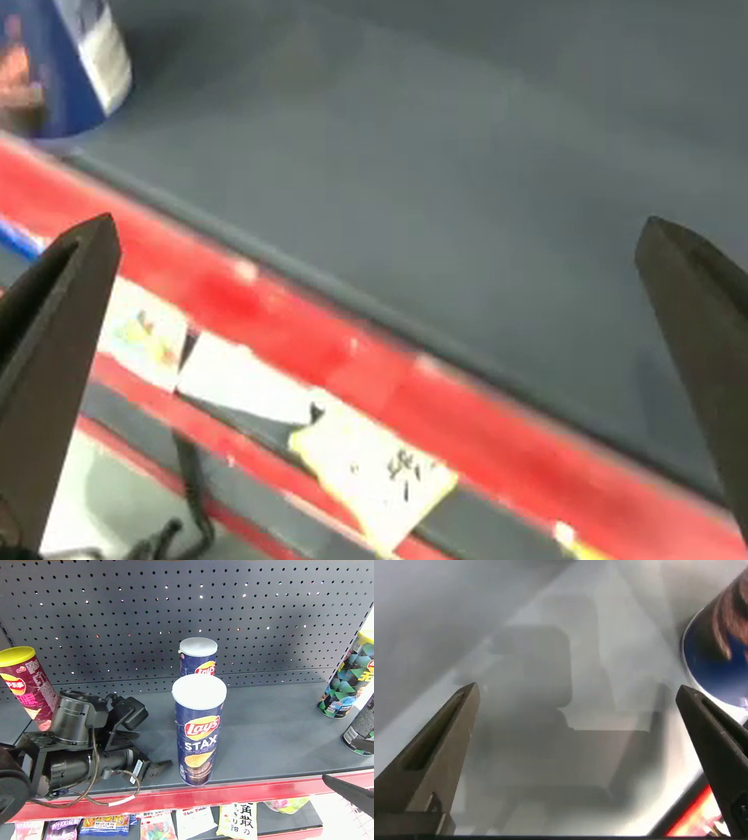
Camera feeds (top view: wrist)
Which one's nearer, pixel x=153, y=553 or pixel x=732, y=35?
Pixel x=732, y=35.
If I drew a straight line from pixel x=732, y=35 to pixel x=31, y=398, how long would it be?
340 millimetres.
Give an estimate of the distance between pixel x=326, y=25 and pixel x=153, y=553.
927 millimetres.
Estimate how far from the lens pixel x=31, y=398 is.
80 millimetres.
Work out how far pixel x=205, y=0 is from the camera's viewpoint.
324 millimetres.
